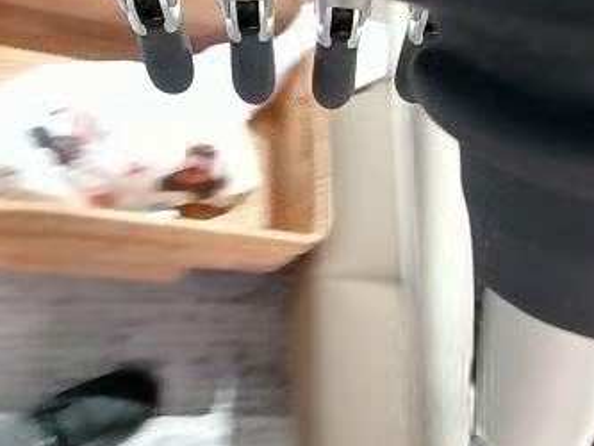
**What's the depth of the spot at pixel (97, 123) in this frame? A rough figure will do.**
approx. 42 cm

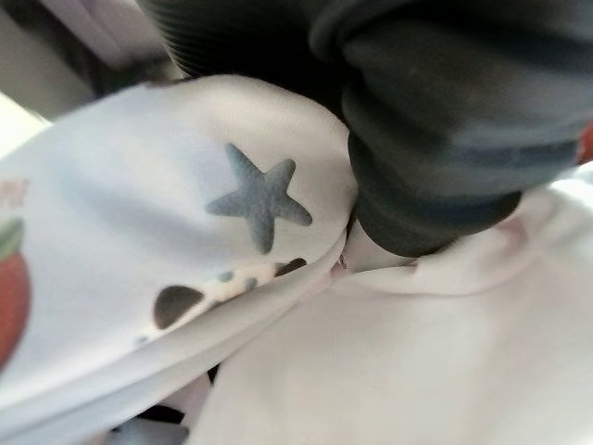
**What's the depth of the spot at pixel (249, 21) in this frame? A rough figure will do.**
approx. 9 cm

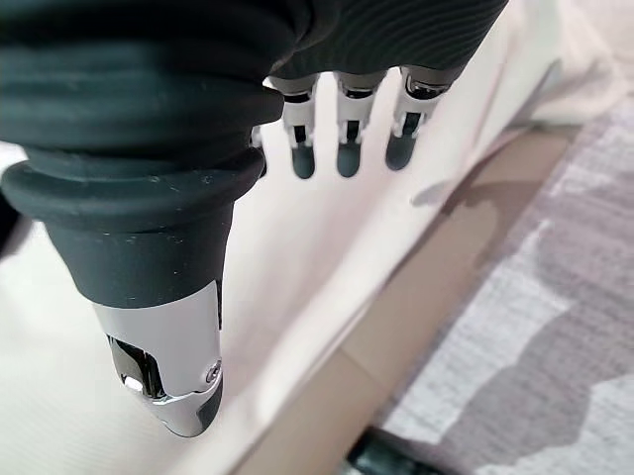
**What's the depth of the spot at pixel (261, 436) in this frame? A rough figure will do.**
approx. 28 cm

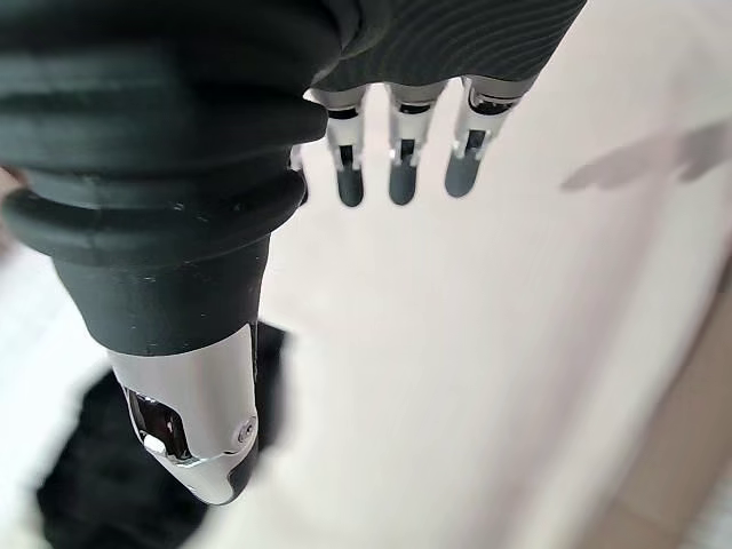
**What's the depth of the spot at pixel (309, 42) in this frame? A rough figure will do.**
approx. 5 cm

